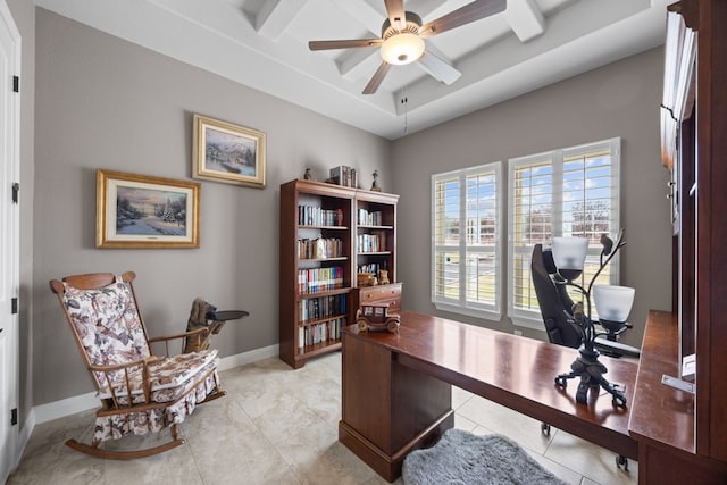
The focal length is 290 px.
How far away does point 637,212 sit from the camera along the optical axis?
8.31 ft

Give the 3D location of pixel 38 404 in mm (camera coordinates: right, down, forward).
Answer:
(-2288, 1142, 2041)

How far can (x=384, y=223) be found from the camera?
4.08 metres

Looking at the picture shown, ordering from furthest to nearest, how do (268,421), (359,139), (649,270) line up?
1. (359,139)
2. (649,270)
3. (268,421)

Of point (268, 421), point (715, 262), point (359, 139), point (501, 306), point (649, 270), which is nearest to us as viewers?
point (715, 262)

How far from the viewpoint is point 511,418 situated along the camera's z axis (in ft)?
6.86

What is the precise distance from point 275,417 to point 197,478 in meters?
0.60

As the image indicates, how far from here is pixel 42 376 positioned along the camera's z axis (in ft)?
6.75

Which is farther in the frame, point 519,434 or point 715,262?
point 519,434

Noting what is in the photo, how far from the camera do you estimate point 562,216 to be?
9.48 ft

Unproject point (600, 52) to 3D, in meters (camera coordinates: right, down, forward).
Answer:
(2.05, -1.64, 2.51)

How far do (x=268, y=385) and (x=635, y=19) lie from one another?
13.4ft

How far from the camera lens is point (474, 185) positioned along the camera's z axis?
3.60m

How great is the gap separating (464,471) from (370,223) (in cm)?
284

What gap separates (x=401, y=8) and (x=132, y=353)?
2.85m

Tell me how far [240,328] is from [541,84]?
401 cm

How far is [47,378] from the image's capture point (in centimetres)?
208

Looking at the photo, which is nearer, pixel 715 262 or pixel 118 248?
pixel 715 262

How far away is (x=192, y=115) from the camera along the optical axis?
107 inches

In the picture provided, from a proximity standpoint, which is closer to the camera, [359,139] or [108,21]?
[108,21]

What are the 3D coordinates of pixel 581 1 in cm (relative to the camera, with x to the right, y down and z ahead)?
(172, -190, 229)

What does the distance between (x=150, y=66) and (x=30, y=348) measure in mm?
2336

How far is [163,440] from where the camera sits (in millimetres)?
1880
